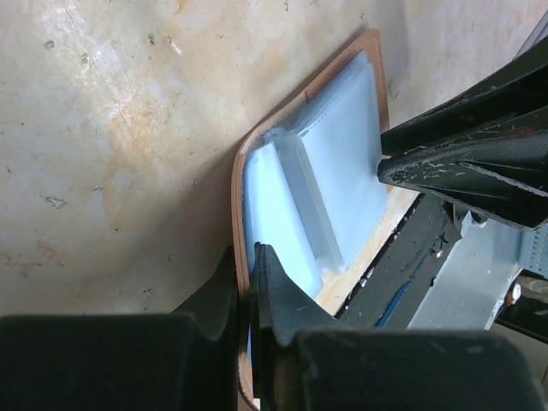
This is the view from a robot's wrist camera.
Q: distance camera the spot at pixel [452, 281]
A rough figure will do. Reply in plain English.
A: It's about 43 cm away.
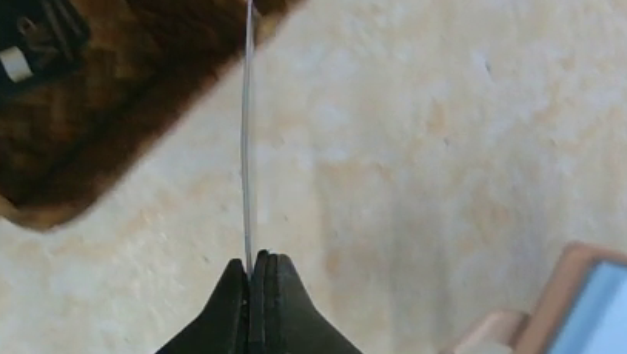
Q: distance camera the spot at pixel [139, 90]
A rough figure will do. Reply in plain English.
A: It's about 29 cm away.
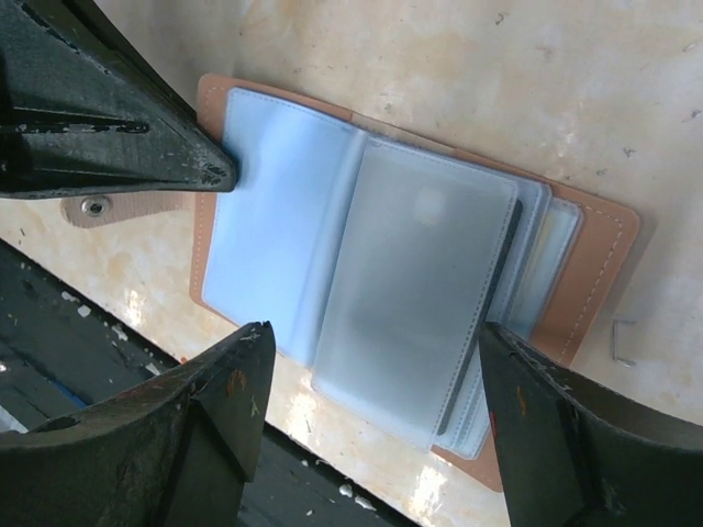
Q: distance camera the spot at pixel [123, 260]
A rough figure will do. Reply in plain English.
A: It's about 26 cm away.
